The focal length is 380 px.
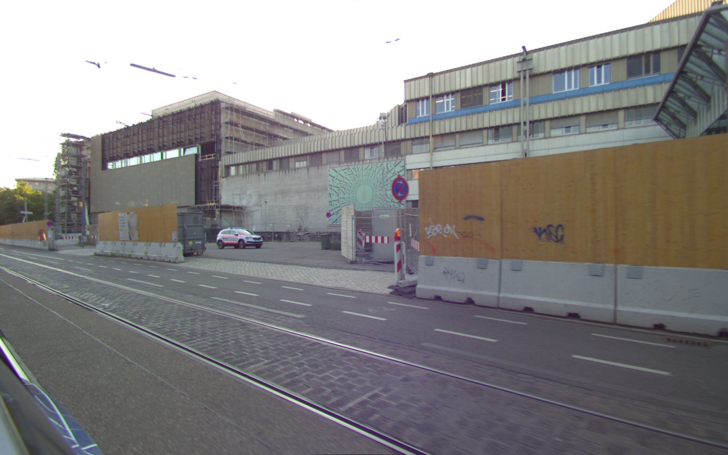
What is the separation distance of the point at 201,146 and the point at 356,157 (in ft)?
124

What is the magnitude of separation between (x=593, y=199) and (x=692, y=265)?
1700 mm

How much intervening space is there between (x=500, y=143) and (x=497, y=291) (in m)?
28.0

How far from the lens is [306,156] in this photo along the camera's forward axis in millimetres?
44421

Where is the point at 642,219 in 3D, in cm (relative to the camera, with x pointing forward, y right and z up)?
(631, 475, 10)

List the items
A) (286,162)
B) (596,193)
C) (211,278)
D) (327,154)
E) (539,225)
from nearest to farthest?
1. (596,193)
2. (539,225)
3. (211,278)
4. (327,154)
5. (286,162)

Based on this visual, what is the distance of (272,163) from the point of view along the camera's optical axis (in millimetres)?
47280

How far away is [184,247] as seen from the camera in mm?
22813

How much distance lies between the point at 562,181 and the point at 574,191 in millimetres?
285

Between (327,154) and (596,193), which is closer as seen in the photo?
(596,193)

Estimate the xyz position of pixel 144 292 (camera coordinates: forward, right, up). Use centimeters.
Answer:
(986, -556, -168)

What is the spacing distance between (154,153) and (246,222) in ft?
79.9

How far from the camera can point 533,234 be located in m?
7.45

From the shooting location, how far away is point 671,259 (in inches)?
239

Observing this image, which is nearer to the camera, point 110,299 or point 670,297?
point 670,297

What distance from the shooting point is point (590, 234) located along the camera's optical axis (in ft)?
22.4

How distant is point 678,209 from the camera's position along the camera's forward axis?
602 cm

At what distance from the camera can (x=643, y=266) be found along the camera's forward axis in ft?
20.7

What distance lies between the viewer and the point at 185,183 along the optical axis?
55851mm

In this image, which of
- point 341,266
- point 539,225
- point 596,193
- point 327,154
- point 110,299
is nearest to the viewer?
point 596,193

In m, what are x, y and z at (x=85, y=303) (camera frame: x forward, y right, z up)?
(8.40, -6.07, -1.67)

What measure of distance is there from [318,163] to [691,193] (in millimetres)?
39405

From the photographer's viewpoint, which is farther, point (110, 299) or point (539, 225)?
point (110, 299)
